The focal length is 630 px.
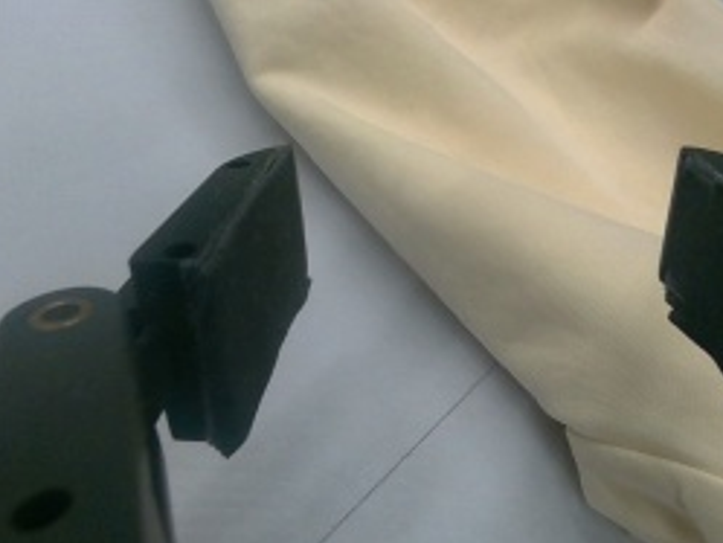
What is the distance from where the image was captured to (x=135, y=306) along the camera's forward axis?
82 millimetres

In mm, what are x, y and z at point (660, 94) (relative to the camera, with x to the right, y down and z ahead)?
(101, -60, 200)

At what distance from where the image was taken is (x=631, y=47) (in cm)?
20.4

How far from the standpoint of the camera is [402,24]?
178 mm

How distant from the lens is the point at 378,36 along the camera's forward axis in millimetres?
177

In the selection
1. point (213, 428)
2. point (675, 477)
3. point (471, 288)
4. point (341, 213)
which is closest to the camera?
point (213, 428)

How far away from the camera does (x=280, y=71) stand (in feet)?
0.582

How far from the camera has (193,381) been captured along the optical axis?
8.3 centimetres

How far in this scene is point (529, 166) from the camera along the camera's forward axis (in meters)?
0.174

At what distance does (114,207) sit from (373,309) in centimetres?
7.1

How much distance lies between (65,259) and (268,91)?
0.218 feet

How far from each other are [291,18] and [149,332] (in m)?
0.125

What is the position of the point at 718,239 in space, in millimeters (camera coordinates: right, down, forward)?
(54, -5, 90)

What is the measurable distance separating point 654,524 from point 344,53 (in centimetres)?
14.7

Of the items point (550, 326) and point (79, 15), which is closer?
point (550, 326)

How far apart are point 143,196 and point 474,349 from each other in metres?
0.096

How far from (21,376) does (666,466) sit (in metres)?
0.129

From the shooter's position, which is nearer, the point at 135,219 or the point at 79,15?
the point at 135,219

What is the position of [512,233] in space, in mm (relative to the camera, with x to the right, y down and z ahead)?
(36, -9, 147)

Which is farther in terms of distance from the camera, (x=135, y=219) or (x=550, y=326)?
(x=135, y=219)

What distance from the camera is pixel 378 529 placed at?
0.470 ft

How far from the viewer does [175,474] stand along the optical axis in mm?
143

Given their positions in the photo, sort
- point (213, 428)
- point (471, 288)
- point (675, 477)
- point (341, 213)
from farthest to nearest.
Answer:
point (341, 213), point (471, 288), point (675, 477), point (213, 428)
